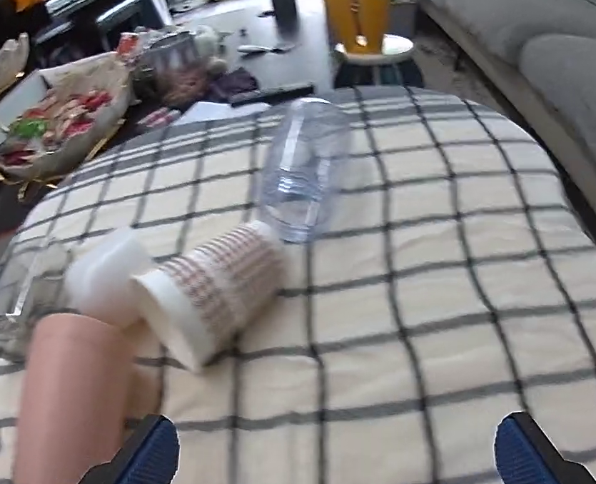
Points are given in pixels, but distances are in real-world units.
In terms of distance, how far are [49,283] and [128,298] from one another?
3.71 inches

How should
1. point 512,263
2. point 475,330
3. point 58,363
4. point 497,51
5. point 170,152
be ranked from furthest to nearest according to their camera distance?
1. point 497,51
2. point 170,152
3. point 512,263
4. point 475,330
5. point 58,363

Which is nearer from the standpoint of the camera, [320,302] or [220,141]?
[320,302]

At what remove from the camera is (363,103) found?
49.5 cm

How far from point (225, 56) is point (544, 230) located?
94.3 centimetres

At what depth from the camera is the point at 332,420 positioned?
23.2cm

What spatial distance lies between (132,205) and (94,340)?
23.0 cm

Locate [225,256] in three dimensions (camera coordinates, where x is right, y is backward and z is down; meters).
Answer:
(-0.045, -0.268, 0.008)

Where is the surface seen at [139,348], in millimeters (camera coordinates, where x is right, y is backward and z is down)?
(-116, -298, 74)

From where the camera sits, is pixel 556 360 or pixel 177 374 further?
pixel 177 374

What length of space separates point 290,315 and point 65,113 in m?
0.667

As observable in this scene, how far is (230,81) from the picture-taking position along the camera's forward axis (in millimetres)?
843

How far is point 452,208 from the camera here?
0.342m

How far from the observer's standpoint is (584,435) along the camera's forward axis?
0.191 m

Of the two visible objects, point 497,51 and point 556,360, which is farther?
point 497,51

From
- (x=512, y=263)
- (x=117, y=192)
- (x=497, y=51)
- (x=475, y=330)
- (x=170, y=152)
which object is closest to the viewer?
(x=475, y=330)

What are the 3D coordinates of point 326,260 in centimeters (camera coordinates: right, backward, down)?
(2.1, -32.6, 1.4)

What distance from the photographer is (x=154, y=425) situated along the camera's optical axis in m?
0.099

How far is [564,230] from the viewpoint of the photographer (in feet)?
0.993

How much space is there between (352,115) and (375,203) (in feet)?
0.519

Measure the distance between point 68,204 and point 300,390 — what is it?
378 millimetres

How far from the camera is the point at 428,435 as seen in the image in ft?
0.703

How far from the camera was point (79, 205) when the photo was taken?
0.463 metres
